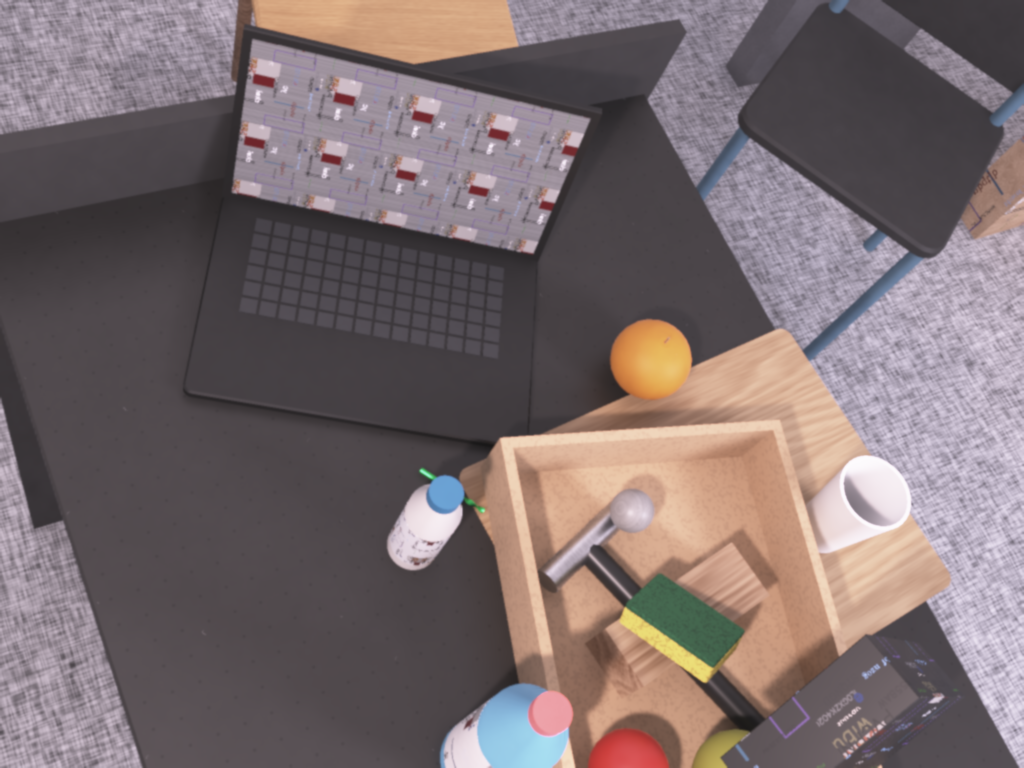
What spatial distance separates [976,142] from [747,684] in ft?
4.827

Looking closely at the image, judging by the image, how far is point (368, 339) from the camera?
1167 millimetres

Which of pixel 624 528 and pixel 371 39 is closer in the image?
pixel 624 528

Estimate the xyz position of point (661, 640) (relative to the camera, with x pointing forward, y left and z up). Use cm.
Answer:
(103.2, -13.3, -22.8)

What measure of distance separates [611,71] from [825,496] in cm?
55.0

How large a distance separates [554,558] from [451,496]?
175 mm

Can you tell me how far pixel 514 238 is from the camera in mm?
1238

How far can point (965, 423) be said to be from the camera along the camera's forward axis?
2.505 m

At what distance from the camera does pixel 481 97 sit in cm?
109.6

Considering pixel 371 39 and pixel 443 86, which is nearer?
pixel 443 86

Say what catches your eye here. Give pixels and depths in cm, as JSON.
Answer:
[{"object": "ball", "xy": [632, 510], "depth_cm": 110.1}, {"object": "bottle", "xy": [426, 523], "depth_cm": 99.4}]

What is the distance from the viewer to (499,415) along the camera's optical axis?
1.170 metres

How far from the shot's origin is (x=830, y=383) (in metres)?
2.451

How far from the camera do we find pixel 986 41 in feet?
7.053

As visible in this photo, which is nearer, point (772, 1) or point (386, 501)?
point (386, 501)

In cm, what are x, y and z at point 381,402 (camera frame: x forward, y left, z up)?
(114.1, 12.8, -1.8)

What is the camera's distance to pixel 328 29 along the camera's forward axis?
189.6 centimetres

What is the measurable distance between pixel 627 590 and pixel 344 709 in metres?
0.286
